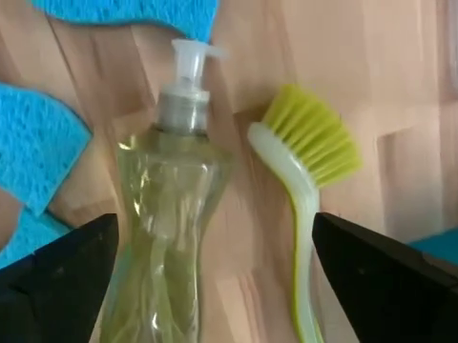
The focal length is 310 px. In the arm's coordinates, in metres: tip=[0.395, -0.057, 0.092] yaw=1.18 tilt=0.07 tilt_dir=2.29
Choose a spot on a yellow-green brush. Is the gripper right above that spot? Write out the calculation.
Yellow-green brush: pixel (306, 181)
Going straight down, the gripper lands at: (210, 182)
Error right in the picture ≈ 0.059 m
Error up in the picture ≈ -0.009 m
Picture right, in the arm's axes = (cos(yaw), sin(yaw)) = (cos(1.18), sin(1.18)) = (0.381, 0.925)
Picture up, in the arm's axes = (-sin(yaw), cos(yaw)) = (-0.925, 0.381)
Move = error right × picture right + error up × picture up = 0.059 × (0.381, 0.925) + (-0.009) × (-0.925, 0.381) = (0.031, 0.051) m
Goal = tip + move = (0.395, -0.057) + (0.031, 0.051) = (0.426, -0.006) m
Length of the move = √(0.031² + 0.051²) = 0.060 m
Lined up (within 0.02 m)? 0.060 ≥ 0.02, so no
